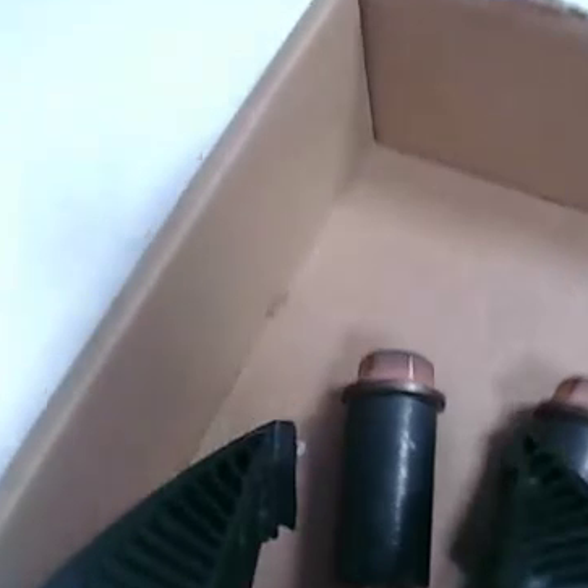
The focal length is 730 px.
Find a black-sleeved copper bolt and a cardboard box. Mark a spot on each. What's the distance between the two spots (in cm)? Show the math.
Black-sleeved copper bolt: pixel (394, 399), depth ~ 14.1 cm
Cardboard box: pixel (524, 191), depth ~ 18.2 cm
Offset across the image ~ 6.0 cm
Depth offset = 18.2 - 14.1 = 4.1 cm
Straight-line distance = sqrt(offset across the image**2 + depth offset**2) = sqrt(6.0**2 + 4.1**2) = 7.3 cm
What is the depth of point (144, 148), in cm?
19.2
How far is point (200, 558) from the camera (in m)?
0.098
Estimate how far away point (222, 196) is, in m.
0.138
